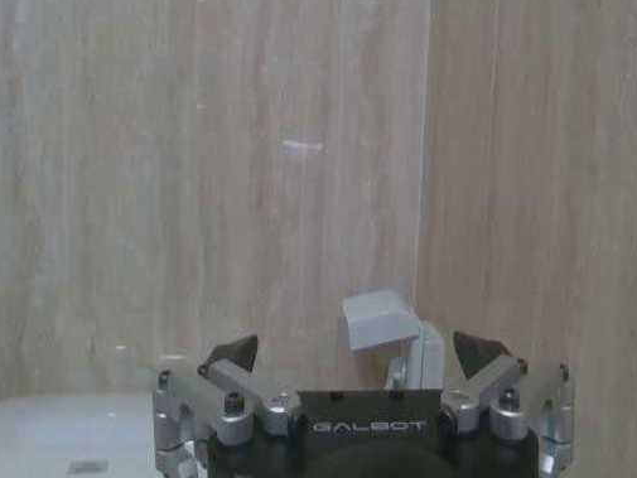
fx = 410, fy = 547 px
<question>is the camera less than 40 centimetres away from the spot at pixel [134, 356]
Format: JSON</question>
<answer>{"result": false}</answer>
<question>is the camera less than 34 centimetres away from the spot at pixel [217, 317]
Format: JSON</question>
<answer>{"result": false}</answer>
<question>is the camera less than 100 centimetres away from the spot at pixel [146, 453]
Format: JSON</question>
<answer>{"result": true}</answer>
